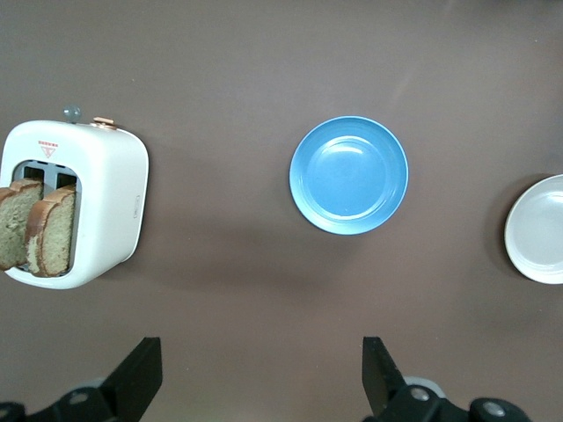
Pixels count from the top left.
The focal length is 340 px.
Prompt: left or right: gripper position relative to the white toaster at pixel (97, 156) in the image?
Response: right

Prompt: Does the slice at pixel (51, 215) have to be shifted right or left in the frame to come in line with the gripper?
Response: right

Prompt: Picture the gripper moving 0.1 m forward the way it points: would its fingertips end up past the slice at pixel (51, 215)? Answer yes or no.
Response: no

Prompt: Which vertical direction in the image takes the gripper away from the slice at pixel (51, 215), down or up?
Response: down

